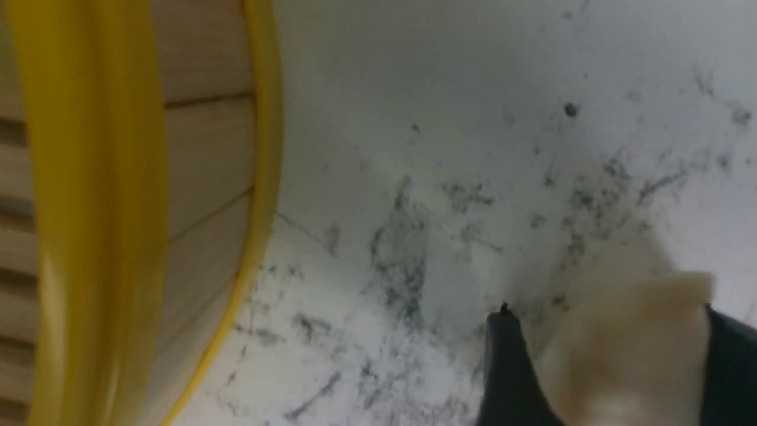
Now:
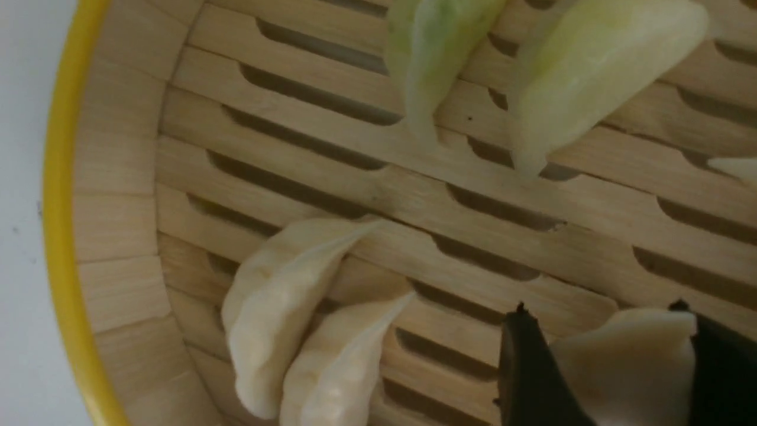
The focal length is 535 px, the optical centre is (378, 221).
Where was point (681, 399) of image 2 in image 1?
on the gripper
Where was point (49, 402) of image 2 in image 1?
out of view
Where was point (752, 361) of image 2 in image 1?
on the gripper
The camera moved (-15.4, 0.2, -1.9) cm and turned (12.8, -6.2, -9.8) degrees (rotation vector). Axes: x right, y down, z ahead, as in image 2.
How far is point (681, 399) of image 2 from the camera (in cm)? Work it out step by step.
Match in image 1: it moves with the camera, so can't triangulate
Estimated depth ≈ 10.5 cm
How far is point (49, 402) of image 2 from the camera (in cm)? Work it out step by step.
Match in image 1: out of view, so can't triangulate
Estimated depth ≈ 17.4 cm
